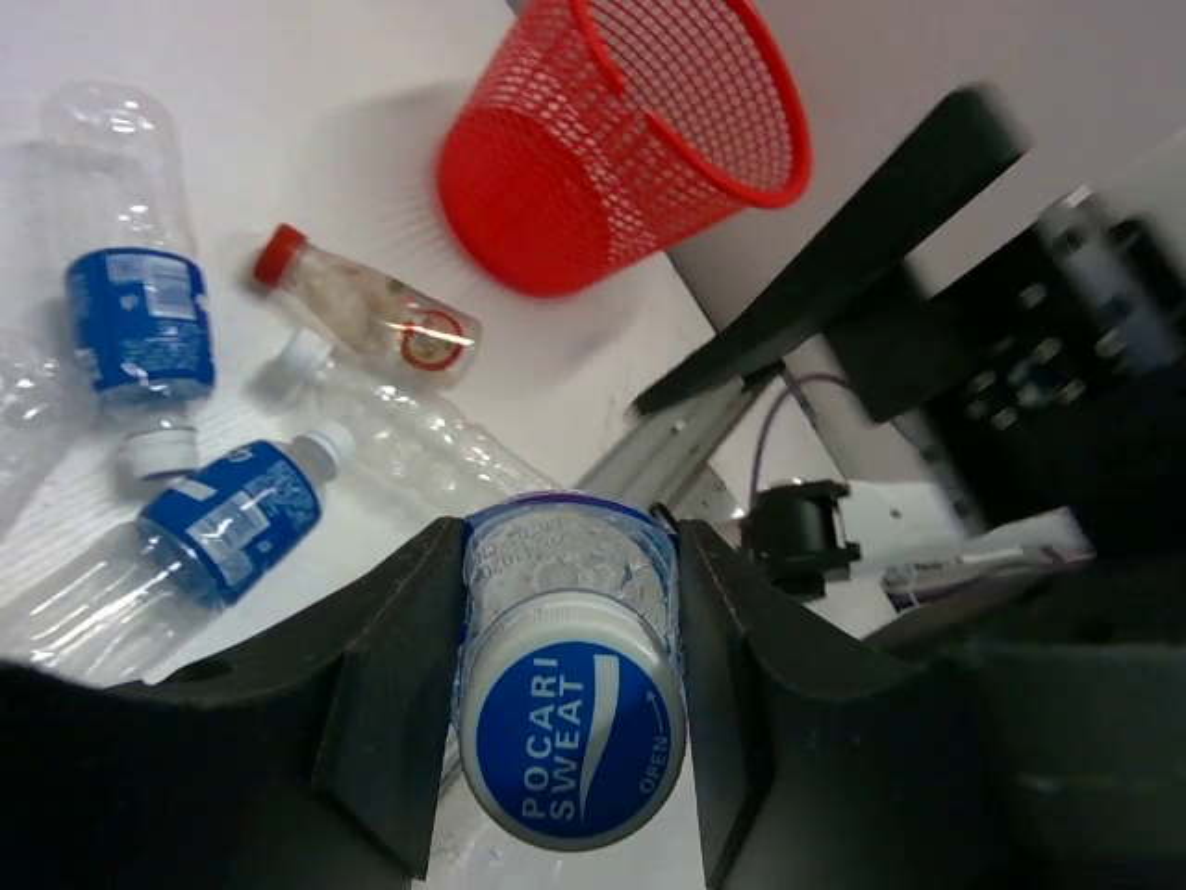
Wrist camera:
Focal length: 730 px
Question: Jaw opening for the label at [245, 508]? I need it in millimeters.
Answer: A gripper closing on the label at [245, 508] needs an opening of about 66 millimeters.

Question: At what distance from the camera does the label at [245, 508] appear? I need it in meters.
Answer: Seen from the camera, the label at [245, 508] lies at a depth of 0.355 meters.

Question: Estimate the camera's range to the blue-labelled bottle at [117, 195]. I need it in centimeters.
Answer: The z-distance from the camera to the blue-labelled bottle at [117, 195] is 41.9 centimeters.

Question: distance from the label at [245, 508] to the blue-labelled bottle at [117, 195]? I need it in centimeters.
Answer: The real-world distance between the label at [245, 508] and the blue-labelled bottle at [117, 195] is approximately 21.8 centimeters.

